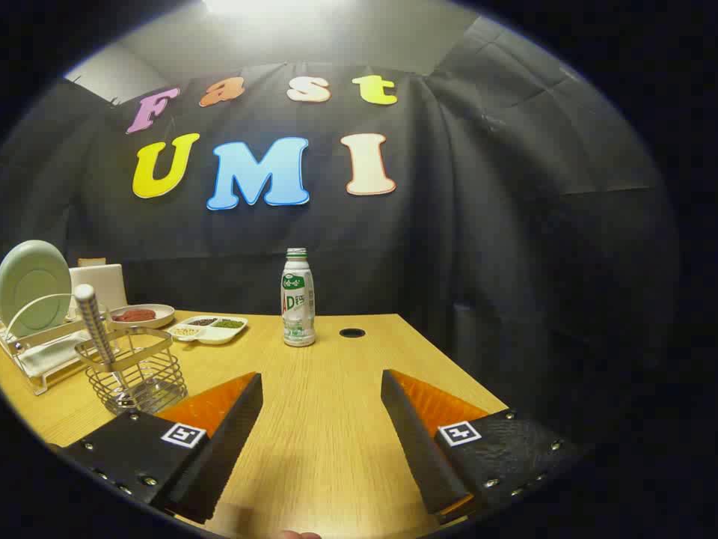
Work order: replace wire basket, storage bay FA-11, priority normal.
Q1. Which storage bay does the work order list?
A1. FA-11

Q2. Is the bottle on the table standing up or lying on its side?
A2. Standing upright

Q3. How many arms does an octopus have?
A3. An octopus has eight arms.

Q4. For this image, determine the depth of the bottle seen at 298,299. Round it.
A4. 41 cm

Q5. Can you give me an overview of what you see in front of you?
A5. I see a light wooden tabletop with a few kitchen-type items on it, including a wire basket, a rack holding a plate, and some dishes on the left. Behind it hangs a dark cloth decorated with colourful cut-out letters. My two gripper fingers, with orange inner parts and black-and-white markers, reach in from the bottom.

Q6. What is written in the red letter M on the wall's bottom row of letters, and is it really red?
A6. The letter M on the backdrop is blue, not red, and nothing is written in it.

